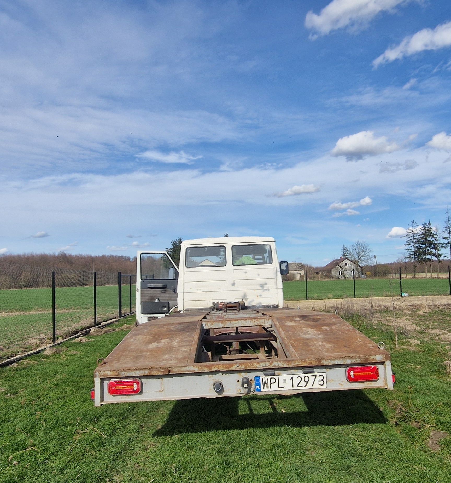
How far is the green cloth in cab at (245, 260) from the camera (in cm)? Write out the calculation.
Endpoints: (234, 263), (257, 263)
Actual size ≈ 42.7 cm
Size in the image = 257 − 234 = 23 px
Focal length ≈ 380 px
Depth = focal length × actual size ÷ size in the image = 380 × 42.7 ÷ 23 = 705.5 cm
